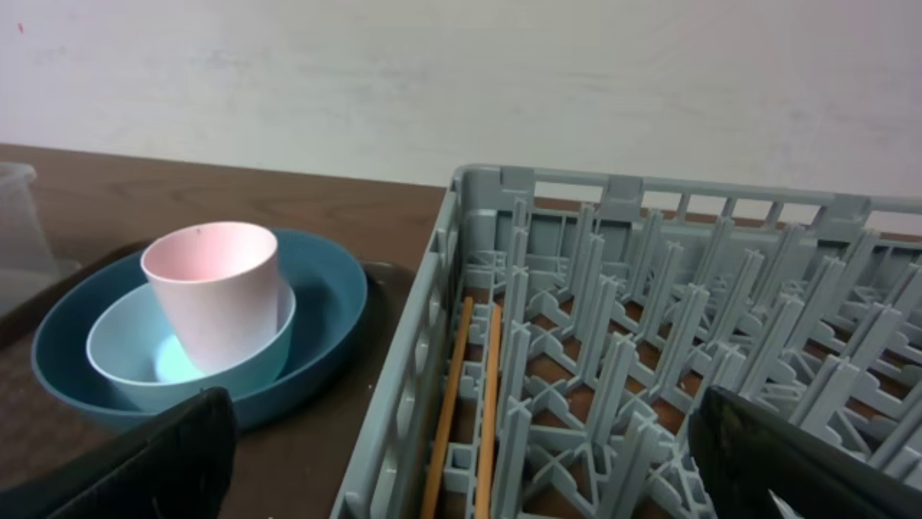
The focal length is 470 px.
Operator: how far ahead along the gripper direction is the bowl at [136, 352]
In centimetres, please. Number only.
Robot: 17.8
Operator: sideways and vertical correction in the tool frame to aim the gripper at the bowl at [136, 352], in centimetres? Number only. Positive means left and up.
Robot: (+21.2, -11.2)
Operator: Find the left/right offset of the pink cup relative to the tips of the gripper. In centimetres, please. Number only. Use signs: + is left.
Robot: +16.8
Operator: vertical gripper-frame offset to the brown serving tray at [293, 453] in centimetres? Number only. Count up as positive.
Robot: -14.4
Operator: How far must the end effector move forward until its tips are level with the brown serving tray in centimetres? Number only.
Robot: 12.6
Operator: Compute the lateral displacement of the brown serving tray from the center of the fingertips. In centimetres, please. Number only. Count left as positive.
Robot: +9.6
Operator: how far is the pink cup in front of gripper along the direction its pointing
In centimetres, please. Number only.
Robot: 21.0
